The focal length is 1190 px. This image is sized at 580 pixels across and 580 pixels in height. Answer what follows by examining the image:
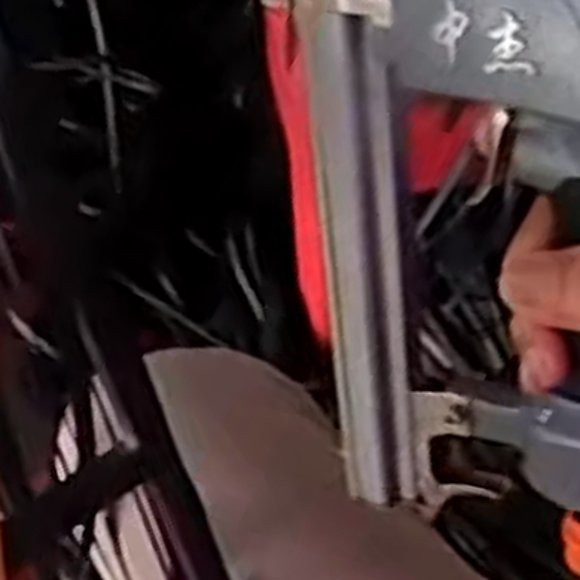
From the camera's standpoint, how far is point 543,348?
0.392 meters

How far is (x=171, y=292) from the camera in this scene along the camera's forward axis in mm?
1177

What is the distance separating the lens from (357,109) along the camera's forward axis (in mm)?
420

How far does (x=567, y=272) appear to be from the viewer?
35.9 cm

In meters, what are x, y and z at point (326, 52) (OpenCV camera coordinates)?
(0.012, -0.080, 0.407)

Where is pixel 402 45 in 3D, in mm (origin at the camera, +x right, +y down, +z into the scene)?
(35, -77, 380)

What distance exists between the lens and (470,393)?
0.444 meters

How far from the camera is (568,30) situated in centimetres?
32.8

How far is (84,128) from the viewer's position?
1325 mm

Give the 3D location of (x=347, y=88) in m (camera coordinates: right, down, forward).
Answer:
(0.020, -0.069, 0.414)

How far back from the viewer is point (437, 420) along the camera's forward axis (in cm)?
45.4

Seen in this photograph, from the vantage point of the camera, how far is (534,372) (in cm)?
40.2
